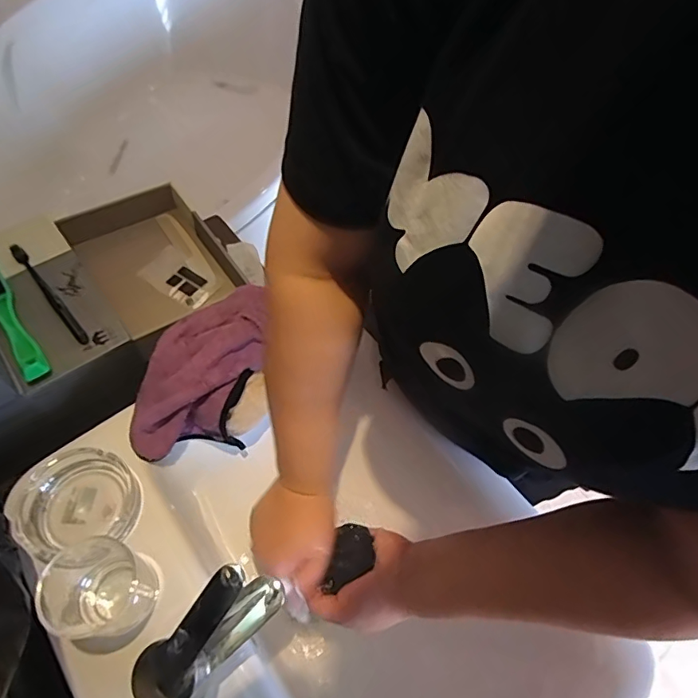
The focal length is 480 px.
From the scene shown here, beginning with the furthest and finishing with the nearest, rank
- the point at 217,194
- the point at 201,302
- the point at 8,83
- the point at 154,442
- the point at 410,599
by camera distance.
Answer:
the point at 217,194 → the point at 8,83 → the point at 201,302 → the point at 154,442 → the point at 410,599

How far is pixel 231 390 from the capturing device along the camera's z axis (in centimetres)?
52.4

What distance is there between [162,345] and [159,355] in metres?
0.012

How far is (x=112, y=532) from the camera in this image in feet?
1.537

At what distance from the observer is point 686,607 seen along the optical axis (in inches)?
11.65

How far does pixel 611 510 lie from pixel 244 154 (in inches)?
87.08

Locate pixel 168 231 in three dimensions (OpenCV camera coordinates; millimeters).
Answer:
(-277, -180, 738)

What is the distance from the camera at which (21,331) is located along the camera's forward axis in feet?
1.843

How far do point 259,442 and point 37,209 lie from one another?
1534 mm

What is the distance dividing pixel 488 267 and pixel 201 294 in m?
0.532

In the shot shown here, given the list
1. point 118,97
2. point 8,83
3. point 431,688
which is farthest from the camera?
point 118,97

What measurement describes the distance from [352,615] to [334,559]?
0.162ft

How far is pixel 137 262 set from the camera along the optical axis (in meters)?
0.698

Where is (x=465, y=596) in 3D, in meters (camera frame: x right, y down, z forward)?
(0.093, 0.198, 0.385)

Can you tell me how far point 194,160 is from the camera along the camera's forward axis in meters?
2.089

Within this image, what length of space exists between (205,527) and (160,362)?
0.200 meters

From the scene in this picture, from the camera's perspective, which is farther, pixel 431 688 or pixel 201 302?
pixel 201 302

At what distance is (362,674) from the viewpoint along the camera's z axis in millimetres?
485

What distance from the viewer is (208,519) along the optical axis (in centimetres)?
56.7

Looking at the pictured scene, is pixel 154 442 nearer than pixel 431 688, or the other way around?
pixel 431 688

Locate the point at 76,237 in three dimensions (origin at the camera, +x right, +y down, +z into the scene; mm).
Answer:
(-392, -161, 693)

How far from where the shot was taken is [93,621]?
429 millimetres
